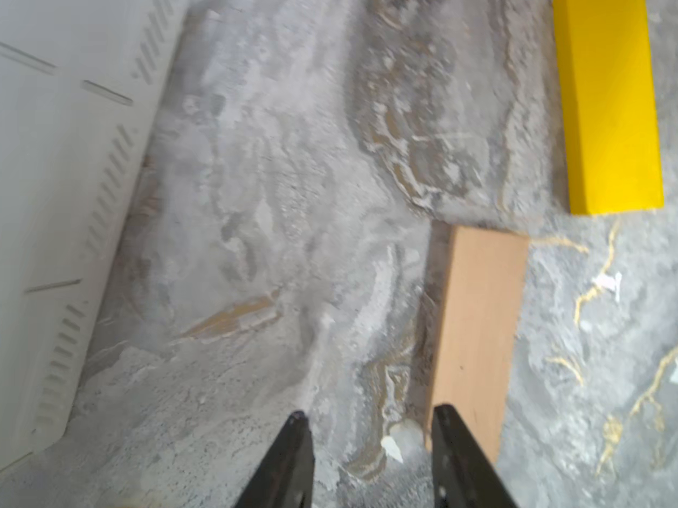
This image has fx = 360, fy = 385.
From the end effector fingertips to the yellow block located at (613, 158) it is 13 cm.
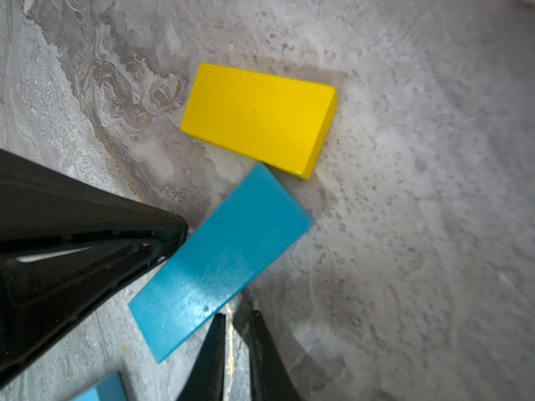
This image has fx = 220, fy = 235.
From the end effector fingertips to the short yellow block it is 8 cm.
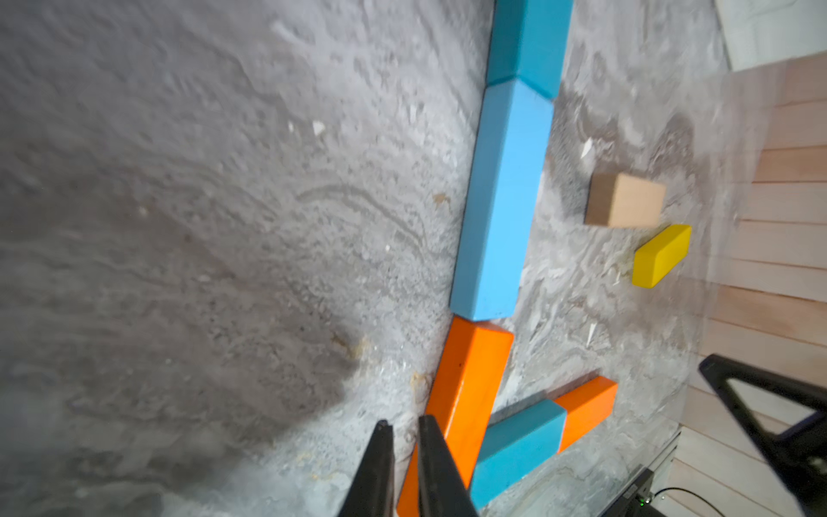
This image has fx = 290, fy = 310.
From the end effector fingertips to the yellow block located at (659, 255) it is 26 cm.
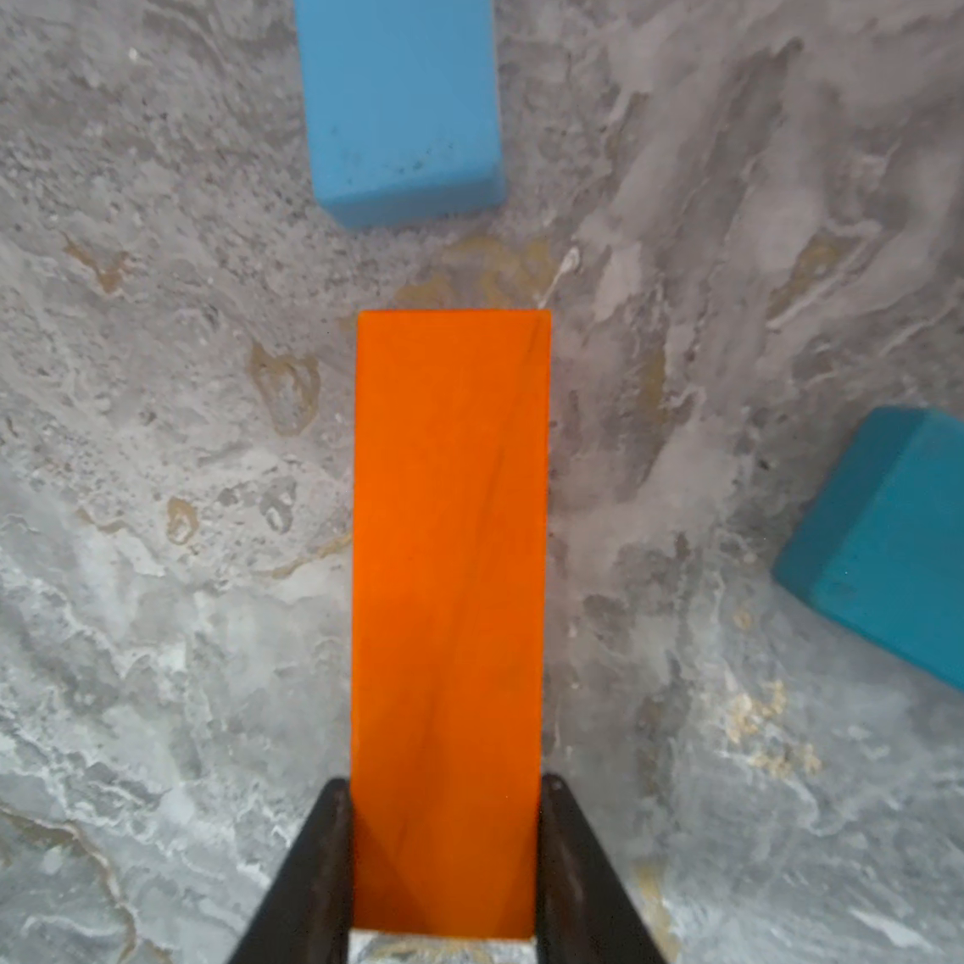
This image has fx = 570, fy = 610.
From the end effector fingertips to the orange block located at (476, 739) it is 2 cm.
